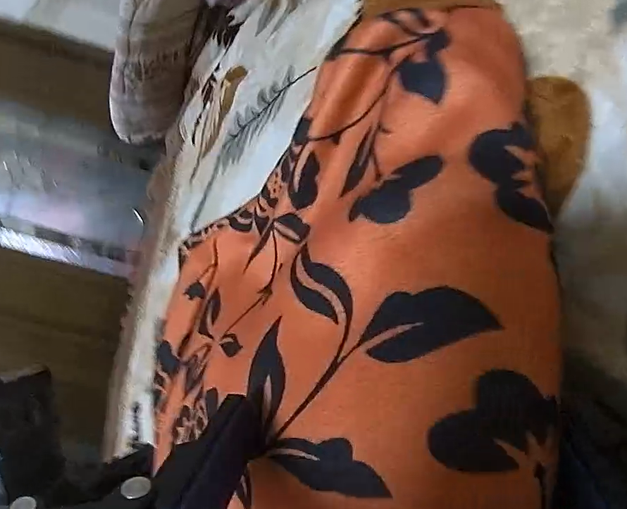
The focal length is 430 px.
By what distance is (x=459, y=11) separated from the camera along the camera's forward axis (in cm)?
13.4

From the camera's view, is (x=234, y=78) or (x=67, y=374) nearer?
(x=234, y=78)

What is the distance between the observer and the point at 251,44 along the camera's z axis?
1.465ft

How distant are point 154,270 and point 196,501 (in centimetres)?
46.3

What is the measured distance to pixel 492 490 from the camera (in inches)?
2.70

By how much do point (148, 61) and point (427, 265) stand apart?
64.5cm

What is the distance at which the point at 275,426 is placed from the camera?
10.3 cm

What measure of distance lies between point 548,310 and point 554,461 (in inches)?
1.35

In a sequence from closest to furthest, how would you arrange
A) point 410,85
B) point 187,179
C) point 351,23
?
point 410,85 < point 351,23 < point 187,179

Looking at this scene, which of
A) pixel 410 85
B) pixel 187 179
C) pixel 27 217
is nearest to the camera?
pixel 410 85

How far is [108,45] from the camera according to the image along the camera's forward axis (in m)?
1.023

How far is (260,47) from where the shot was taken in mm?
414

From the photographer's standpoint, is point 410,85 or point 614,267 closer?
point 614,267

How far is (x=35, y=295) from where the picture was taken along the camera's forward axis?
892 mm

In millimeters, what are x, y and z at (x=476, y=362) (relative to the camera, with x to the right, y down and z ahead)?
(32, 21, 79)

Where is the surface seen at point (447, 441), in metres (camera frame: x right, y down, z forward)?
(0.025, 0.036, 0.074)

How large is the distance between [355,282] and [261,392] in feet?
0.138

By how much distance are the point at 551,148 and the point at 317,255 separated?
0.076 meters

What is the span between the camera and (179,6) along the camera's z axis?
0.502 metres

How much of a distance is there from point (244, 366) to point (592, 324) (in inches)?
3.95

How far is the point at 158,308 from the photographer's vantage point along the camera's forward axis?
427 mm

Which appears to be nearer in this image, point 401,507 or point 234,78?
point 401,507

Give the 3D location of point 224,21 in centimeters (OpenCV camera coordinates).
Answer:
(-13.9, -33.2, 55.0)
